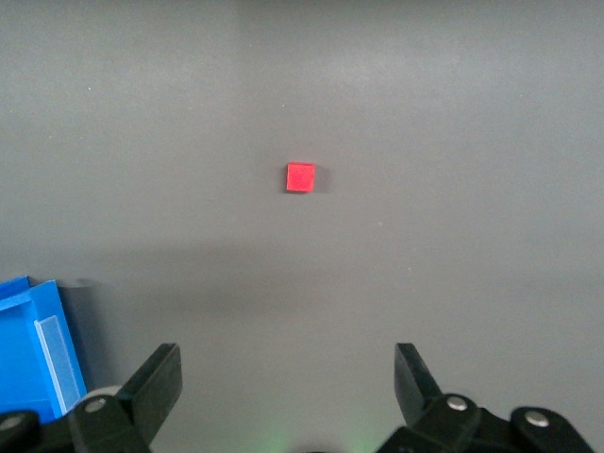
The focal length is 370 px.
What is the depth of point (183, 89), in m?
0.51
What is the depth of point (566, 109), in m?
0.51
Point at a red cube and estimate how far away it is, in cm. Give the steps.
Location: (299, 178)
Opposite edges: (300, 162), (300, 192)
Size in pixels = 192 - 162 = 30 px
True size ≈ 4.1 cm
Depth = focal length * true size / size in pixels = 370 * 4.1 / 30 = 50.6 cm
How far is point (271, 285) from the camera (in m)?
0.58
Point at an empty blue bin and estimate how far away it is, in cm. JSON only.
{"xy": [32, 343], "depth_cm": 56.9}
